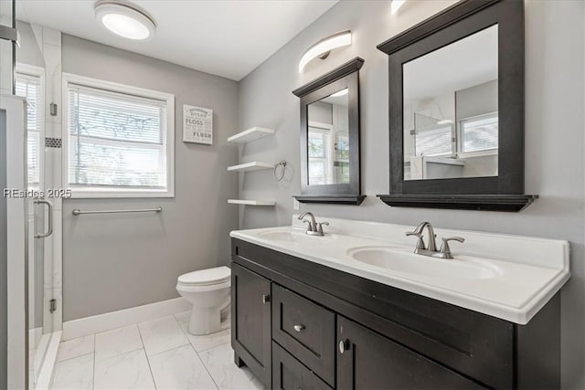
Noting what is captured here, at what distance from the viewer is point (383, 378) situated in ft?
3.09

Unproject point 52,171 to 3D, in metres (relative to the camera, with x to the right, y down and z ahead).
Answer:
(-1.89, -0.19, 2.19)

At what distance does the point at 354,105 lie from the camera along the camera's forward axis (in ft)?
5.72

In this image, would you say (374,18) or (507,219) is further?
(374,18)

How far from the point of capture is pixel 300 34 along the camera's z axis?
2.24 m

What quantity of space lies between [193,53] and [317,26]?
1.19 metres

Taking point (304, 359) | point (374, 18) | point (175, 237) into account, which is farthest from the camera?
point (175, 237)

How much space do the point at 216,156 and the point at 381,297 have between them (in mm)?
2459

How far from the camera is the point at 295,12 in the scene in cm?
199

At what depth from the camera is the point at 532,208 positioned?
107cm

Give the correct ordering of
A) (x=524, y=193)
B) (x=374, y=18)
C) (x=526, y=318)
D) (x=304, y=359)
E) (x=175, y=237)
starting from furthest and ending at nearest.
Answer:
(x=175, y=237) > (x=374, y=18) > (x=304, y=359) > (x=524, y=193) > (x=526, y=318)

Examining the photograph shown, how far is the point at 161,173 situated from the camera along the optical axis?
2.72 meters

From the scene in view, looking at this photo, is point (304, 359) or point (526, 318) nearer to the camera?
point (526, 318)

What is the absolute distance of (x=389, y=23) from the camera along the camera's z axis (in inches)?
61.7

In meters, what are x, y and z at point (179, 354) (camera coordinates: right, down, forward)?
(-0.82, 1.17, 2.03)

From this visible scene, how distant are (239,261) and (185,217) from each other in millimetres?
1215

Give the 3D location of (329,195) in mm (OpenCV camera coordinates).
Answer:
(255, 6, 1921)

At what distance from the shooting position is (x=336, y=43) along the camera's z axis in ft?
5.92

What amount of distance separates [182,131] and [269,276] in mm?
1906

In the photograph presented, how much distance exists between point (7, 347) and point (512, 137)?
7.97 ft

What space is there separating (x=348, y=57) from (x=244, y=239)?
1366mm

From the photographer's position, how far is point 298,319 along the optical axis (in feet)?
4.37

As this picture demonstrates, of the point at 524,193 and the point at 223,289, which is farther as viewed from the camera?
the point at 223,289
